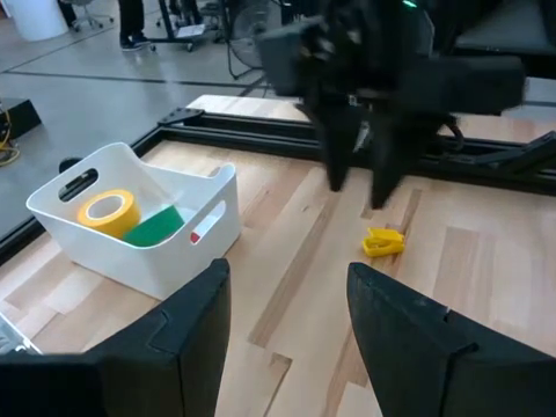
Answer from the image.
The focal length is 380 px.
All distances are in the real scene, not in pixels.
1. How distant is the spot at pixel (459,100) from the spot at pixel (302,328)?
21.5 centimeters
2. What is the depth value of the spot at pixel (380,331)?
8.4 centimeters
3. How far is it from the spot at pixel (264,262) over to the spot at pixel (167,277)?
10.3 centimeters
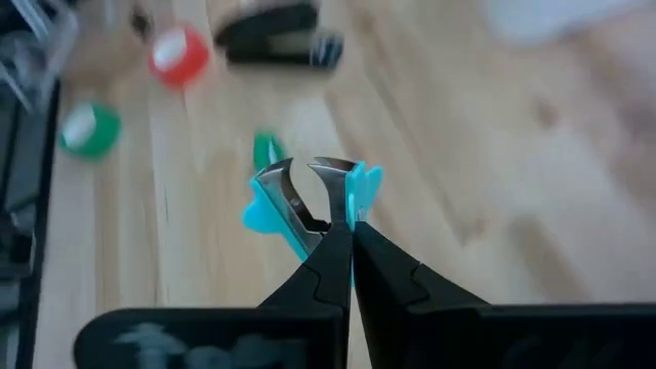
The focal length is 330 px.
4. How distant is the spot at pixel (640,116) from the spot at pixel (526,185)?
7.4 centimeters
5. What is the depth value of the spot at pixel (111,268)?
29.3 centimeters
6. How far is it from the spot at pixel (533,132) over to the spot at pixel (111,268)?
34.8 centimeters
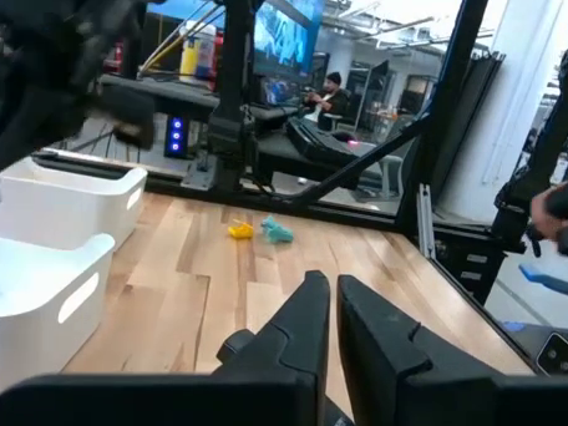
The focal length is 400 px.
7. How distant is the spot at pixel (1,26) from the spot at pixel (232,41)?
37.9 centimeters
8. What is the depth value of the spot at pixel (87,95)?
32.4 centimeters
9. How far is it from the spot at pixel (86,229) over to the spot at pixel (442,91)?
61.0 centimeters
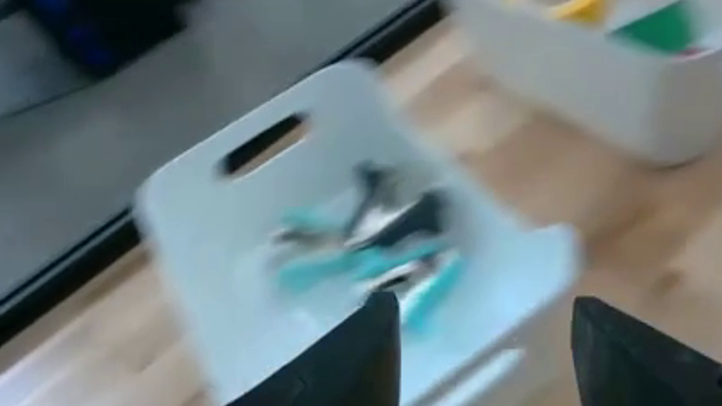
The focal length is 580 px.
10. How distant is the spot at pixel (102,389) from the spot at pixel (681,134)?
35.7 centimeters
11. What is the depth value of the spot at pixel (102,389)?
35.7 centimeters
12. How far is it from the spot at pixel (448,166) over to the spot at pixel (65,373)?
27.0 centimeters
